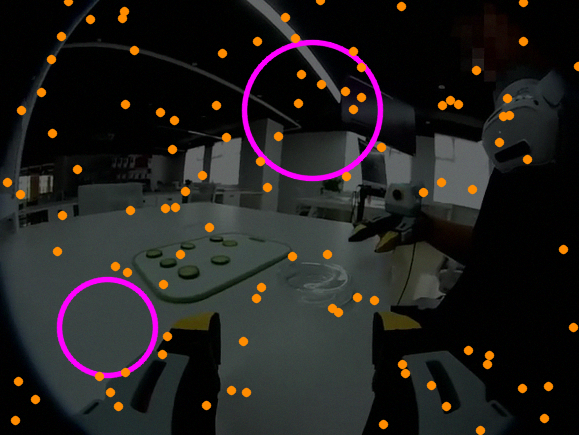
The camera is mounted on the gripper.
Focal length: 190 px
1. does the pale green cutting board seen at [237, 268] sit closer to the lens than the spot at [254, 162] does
Yes.
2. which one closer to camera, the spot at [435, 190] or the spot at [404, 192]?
The spot at [404, 192], by the look of it.
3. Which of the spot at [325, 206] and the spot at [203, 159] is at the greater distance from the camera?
The spot at [203, 159], by depth.
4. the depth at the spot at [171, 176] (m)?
Depth: 5.1 m.
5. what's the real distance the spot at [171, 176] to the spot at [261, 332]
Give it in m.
~6.5 m
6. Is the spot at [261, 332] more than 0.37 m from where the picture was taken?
No.
